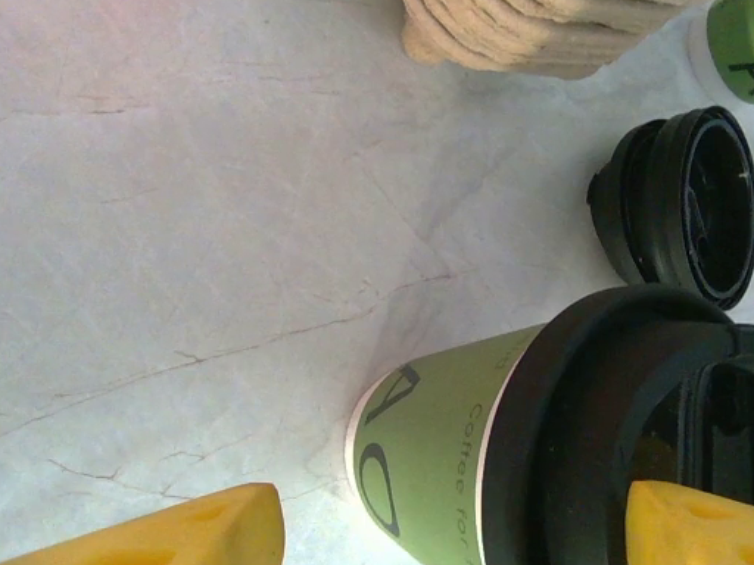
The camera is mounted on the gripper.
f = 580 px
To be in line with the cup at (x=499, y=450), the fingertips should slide 9 millimetres to the right.
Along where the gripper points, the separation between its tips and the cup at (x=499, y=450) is 14 millimetres.
